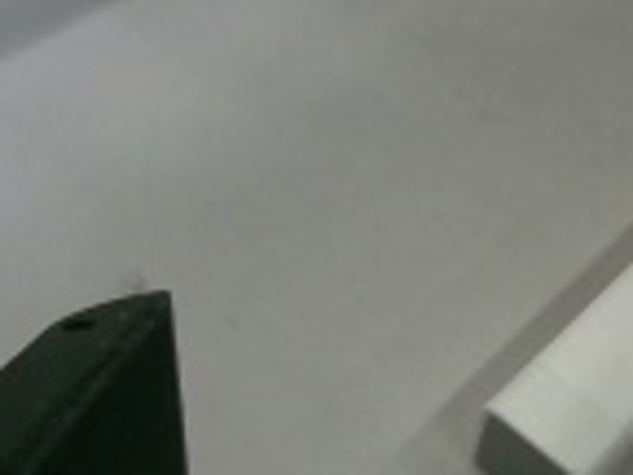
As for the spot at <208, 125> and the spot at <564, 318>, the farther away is the spot at <208, 125>.
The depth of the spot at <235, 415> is 16 centimeters.
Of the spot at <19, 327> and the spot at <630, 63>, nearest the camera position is the spot at <19, 327>.
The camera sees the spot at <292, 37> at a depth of 23 centimeters.
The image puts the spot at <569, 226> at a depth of 19 centimeters.
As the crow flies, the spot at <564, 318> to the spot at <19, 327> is 10 centimeters.
